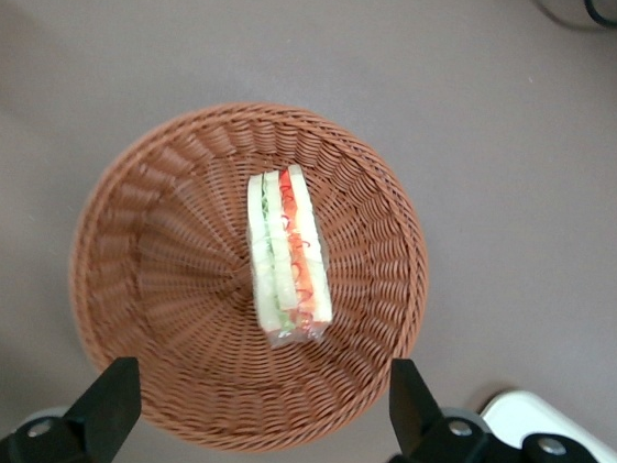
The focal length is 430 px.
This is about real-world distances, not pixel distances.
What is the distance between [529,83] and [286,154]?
246 millimetres

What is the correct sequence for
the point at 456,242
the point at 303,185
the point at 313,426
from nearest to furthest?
the point at 303,185, the point at 313,426, the point at 456,242

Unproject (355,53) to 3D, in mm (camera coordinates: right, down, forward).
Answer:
(44, -165, 394)

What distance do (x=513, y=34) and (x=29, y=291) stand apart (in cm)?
51.5

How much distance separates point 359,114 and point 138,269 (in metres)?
0.249

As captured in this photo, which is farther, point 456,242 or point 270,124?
point 456,242

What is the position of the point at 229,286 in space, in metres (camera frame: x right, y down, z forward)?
(-0.072, 0.050, 0.385)

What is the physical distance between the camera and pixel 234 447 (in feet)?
1.184

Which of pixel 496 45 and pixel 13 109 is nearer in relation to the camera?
pixel 13 109

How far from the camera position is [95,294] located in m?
0.352

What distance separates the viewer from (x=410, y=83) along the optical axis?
0.401m

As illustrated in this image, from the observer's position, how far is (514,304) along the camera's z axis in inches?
16.98

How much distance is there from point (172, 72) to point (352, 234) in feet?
0.725

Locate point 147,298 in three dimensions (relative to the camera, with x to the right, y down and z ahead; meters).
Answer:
(-0.146, 0.061, 0.385)

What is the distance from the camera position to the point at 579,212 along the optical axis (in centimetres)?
42.8

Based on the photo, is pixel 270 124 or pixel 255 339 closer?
pixel 270 124

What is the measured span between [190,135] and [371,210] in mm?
166

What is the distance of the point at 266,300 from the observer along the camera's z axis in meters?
0.280

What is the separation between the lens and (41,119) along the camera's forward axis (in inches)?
14.78

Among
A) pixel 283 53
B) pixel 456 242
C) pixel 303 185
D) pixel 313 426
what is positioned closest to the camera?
pixel 303 185

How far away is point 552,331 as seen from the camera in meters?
0.437

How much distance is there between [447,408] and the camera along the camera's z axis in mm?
407

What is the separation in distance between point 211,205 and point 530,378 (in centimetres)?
36.5
